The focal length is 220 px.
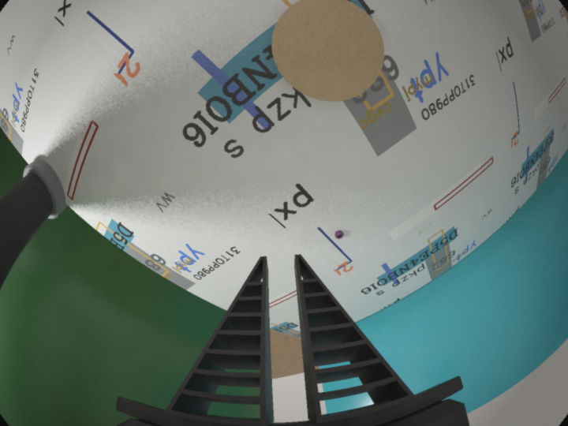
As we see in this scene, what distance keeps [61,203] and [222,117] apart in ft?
0.853

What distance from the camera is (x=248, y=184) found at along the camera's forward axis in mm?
209

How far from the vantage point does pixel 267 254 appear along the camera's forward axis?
0.882ft

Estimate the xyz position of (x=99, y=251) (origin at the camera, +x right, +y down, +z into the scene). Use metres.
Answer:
(-0.389, 0.080, 0.333)

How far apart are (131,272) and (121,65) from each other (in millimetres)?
413

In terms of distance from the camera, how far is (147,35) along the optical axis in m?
0.111

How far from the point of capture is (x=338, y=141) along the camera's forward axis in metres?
0.188

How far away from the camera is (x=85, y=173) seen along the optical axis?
0.176m

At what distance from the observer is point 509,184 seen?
233mm

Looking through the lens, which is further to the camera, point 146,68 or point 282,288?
point 282,288

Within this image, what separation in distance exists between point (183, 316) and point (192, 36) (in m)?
0.513

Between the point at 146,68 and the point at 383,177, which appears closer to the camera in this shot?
the point at 146,68

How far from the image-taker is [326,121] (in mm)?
176

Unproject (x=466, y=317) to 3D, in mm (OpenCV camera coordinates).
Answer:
(383, 219, 301)

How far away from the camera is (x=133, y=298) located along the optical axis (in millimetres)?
349

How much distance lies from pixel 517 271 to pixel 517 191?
17.6 centimetres

